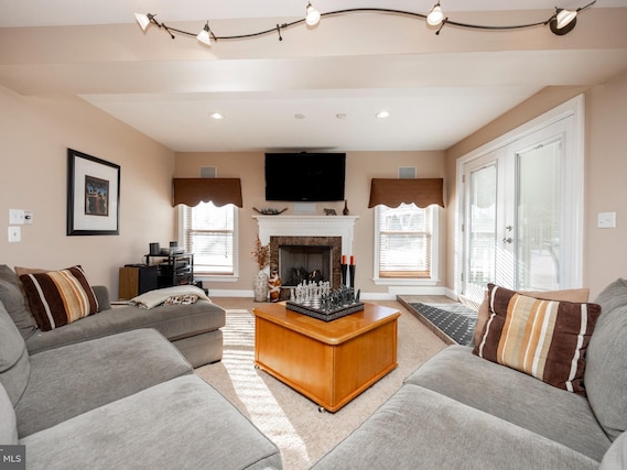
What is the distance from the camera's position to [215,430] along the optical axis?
0.91 metres

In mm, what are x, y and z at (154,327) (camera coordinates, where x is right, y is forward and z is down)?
(-1177, 2049, 685)

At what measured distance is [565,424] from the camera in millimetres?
1056

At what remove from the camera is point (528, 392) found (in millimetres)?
1234

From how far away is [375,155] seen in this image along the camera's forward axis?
15.3 feet

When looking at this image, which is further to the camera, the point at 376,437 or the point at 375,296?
the point at 375,296

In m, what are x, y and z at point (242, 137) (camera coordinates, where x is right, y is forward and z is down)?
(-1.01, 3.97, -1.39)

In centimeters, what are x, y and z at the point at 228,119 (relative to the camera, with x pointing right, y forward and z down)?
(-102, 335, -138)

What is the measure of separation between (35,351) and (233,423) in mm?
1445

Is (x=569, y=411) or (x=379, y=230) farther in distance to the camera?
(x=379, y=230)

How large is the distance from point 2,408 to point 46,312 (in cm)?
120

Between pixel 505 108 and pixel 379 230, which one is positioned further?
pixel 379 230

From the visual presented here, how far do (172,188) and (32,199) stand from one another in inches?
91.8

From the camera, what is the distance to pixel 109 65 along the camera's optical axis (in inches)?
73.1

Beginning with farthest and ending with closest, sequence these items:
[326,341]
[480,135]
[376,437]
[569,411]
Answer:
1. [480,135]
2. [326,341]
3. [569,411]
4. [376,437]

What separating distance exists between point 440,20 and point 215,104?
2207 mm

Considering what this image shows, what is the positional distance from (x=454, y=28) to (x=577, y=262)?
6.79 ft

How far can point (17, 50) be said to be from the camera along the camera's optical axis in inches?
70.6

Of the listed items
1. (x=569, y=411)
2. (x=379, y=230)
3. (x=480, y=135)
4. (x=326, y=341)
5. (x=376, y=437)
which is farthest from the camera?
(x=379, y=230)

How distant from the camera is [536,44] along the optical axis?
179 cm

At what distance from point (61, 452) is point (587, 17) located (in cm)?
323

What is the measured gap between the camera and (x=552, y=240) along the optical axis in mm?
2742

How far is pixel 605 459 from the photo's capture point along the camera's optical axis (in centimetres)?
78
